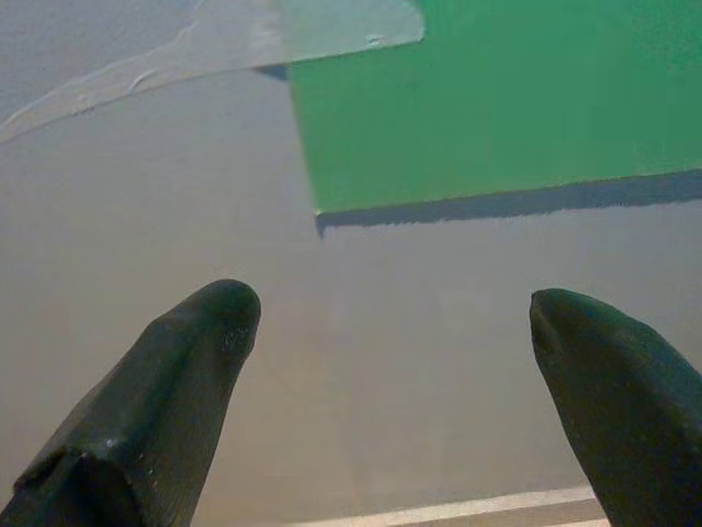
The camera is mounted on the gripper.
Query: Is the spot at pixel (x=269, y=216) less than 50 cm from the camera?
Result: Yep.
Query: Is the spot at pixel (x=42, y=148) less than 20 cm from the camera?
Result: Nope.
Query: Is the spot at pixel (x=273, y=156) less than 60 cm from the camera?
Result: Yep.
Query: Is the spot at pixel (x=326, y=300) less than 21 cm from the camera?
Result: Nope.
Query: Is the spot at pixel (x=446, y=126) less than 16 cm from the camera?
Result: Nope.
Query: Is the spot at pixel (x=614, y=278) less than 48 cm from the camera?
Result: Yep.
